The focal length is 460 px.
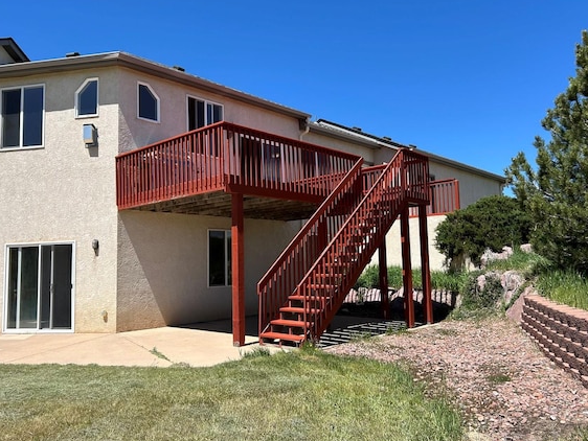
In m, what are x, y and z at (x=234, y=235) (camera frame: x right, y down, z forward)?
(-1.10, 0.28, 8.61)

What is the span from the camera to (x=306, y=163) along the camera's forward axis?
420 inches

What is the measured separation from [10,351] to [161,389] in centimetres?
485

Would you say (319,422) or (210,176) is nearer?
(319,422)

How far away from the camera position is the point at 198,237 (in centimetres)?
1215

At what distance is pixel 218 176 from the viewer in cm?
856

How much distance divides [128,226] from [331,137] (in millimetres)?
8723

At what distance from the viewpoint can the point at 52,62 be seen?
1080 centimetres

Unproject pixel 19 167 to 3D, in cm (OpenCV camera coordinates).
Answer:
(-663, -128, 1116)

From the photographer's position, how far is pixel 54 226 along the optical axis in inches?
427

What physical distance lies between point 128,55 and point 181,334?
6443 millimetres

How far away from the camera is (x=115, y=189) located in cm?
1069

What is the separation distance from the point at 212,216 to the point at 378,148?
9.22 metres

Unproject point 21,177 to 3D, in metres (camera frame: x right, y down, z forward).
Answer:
(-6.56, -1.05, 11.13)

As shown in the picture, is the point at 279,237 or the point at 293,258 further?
the point at 279,237

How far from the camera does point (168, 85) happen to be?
11868 mm

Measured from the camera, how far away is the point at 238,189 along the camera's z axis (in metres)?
8.66

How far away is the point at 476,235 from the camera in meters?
12.5

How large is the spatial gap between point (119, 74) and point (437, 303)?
9609 mm

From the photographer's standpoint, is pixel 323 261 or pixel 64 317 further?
pixel 64 317

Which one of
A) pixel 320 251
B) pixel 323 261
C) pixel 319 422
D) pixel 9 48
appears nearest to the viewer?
pixel 319 422

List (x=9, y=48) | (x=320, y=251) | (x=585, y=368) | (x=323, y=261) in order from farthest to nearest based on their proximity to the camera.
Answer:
(x=9, y=48) > (x=320, y=251) > (x=323, y=261) > (x=585, y=368)

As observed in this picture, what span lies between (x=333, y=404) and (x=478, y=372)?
238 centimetres
